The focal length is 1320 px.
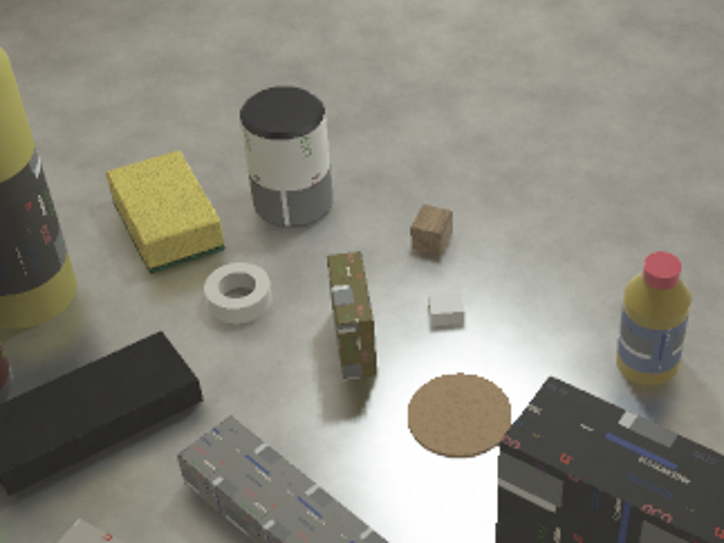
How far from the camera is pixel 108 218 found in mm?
1265

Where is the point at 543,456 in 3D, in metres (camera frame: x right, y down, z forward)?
(0.106, 0.109, 0.769)

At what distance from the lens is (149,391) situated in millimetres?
1076

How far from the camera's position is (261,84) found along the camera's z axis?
1.401m

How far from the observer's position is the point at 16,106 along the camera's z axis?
1054mm

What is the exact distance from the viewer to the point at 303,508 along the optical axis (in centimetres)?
97.5

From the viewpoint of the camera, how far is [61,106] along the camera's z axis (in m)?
1.387

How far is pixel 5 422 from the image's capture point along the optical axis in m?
1.062

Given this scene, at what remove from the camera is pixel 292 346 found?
113.9 cm

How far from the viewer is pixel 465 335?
1137mm
